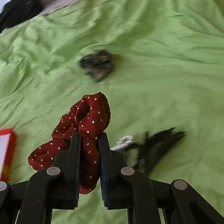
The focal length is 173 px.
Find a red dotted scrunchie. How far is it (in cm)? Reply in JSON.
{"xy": [87, 120], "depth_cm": 12.2}
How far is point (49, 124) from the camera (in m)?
0.432
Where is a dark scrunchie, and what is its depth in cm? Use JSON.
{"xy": [97, 64], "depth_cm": 46.5}
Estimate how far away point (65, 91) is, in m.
0.500
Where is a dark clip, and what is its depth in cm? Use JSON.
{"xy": [158, 143], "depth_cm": 27.1}
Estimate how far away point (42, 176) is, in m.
0.071
